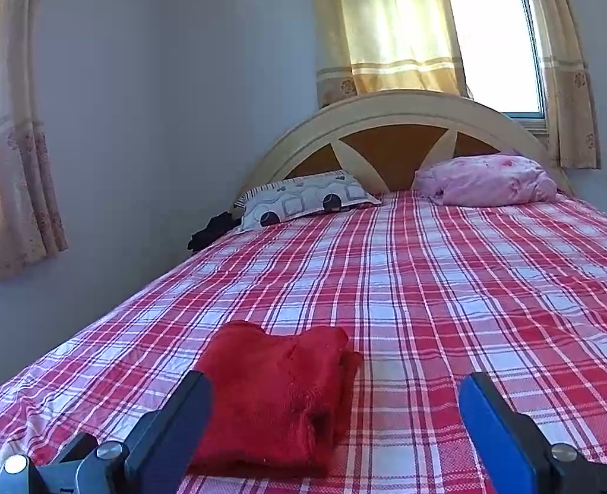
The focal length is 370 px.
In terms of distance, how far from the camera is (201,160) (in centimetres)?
212.2

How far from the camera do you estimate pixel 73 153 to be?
146.4 centimetres

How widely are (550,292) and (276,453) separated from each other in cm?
54.6

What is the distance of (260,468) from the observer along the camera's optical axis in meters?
0.314

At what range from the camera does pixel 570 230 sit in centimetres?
86.8

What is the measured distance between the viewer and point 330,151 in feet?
6.178

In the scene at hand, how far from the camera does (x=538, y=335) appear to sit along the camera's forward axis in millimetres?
435

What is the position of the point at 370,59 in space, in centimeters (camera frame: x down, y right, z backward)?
(-99.4, 32.9, -172.2)

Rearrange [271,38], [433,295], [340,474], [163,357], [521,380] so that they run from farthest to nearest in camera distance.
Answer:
[271,38] > [433,295] > [163,357] > [521,380] > [340,474]

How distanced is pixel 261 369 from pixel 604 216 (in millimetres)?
1330

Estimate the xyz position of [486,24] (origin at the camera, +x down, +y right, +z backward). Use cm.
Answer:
(-125.8, 96.4, -155.3)

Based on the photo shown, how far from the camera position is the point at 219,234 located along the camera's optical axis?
75.03 inches

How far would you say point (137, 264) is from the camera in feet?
6.169

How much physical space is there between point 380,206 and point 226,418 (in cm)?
127.7

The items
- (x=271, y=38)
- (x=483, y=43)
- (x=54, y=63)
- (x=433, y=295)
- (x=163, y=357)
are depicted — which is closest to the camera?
(x=163, y=357)

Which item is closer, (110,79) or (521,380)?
(521,380)

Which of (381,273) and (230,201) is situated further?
(230,201)

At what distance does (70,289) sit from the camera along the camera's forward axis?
140.5cm

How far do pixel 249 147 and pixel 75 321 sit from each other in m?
1.310

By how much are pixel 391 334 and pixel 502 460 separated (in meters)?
0.467

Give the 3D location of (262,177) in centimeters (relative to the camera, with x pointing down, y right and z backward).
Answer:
(-38.9, -23.0, -201.7)

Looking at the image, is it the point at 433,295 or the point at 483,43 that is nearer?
the point at 433,295

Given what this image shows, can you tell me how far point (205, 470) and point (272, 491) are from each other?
0.081 metres
